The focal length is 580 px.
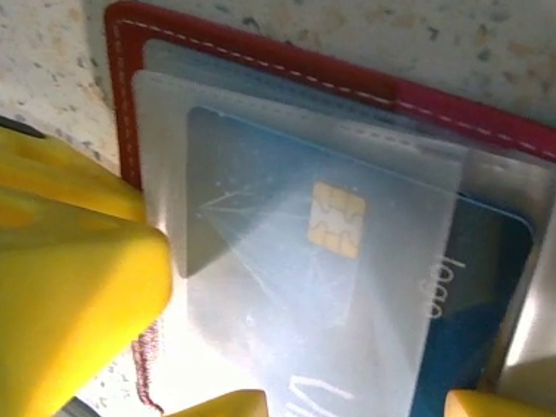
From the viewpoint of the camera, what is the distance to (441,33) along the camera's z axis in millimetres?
72

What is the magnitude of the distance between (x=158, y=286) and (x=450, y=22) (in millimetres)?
67

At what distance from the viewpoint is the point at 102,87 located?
12.4 centimetres

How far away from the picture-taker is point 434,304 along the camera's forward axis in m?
0.084

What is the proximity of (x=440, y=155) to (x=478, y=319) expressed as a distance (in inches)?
0.98

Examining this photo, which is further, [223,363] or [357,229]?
[223,363]

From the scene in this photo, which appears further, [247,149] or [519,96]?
[247,149]

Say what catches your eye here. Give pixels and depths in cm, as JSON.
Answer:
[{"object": "blue credit card", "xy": [474, 286], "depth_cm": 7.8}]

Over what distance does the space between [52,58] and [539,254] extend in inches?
4.26

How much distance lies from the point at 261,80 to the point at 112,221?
1.38 inches

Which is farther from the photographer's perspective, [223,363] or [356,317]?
[223,363]

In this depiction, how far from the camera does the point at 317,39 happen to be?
8.4 centimetres

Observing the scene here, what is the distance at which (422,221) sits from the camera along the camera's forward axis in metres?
0.079

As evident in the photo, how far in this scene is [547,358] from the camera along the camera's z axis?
2.90 inches

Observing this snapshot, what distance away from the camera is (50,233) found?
0.089 m

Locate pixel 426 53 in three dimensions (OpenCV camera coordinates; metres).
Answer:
(0.020, -0.020, 0.074)

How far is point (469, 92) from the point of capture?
0.073m

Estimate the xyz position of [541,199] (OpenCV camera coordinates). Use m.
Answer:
(0.032, -0.001, 0.068)
